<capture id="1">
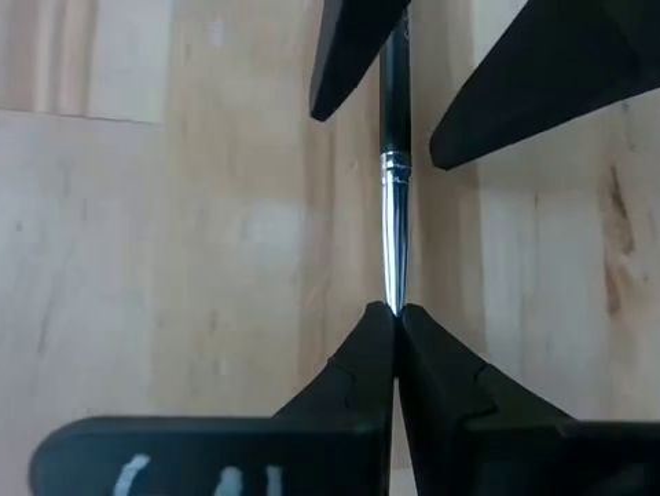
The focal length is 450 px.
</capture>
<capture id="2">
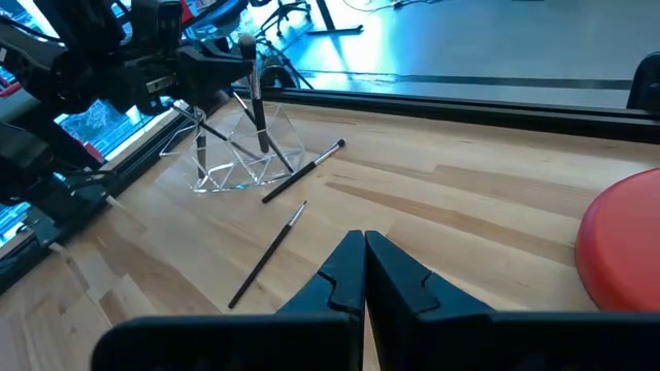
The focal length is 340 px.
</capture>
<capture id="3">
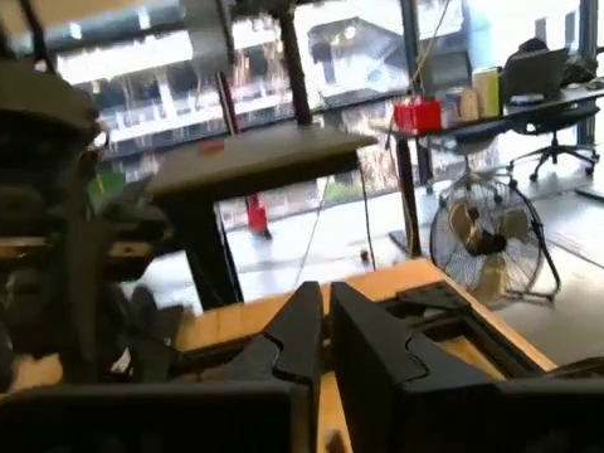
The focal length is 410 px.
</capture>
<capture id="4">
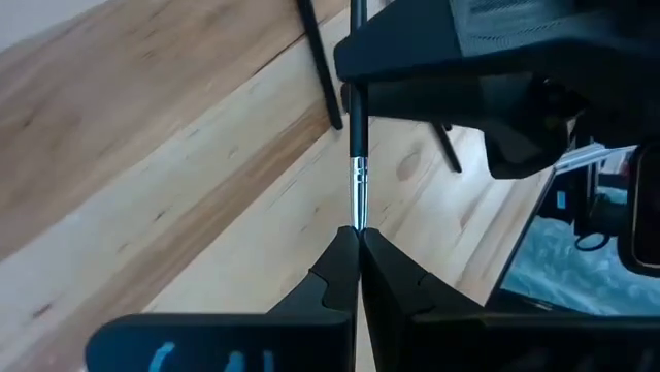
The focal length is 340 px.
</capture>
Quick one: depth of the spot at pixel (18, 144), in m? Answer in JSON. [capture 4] {"estimate_m": 0.094}
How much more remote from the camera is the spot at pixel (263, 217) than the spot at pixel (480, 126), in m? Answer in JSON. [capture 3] {"estimate_m": 1.378}
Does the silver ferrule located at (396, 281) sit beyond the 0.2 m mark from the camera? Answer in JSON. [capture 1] {"estimate": false}
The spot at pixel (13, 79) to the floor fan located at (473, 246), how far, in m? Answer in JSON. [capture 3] {"estimate_m": 1.727}
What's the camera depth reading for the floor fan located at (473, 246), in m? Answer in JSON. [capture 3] {"estimate_m": 1.687}
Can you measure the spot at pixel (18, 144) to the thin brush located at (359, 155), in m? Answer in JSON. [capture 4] {"estimate_m": 0.098}
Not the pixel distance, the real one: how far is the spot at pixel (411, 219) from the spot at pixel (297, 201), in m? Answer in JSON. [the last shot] {"estimate_m": 0.109}
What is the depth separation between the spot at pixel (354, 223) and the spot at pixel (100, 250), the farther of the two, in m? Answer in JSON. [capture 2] {"estimate_m": 0.151}
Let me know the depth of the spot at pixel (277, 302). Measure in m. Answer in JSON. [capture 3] {"estimate_m": 0.525}
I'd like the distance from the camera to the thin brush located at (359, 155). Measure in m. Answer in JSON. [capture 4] {"estimate_m": 0.106}
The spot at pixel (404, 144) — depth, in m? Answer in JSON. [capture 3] {"estimate_m": 2.163}
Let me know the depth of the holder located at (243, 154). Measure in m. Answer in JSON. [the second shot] {"estimate_m": 0.529}
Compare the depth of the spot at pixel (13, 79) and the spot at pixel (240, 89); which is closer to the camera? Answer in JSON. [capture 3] {"estimate": "spot at pixel (13, 79)"}
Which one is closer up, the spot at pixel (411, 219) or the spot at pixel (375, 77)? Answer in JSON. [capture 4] {"estimate": "spot at pixel (375, 77)"}
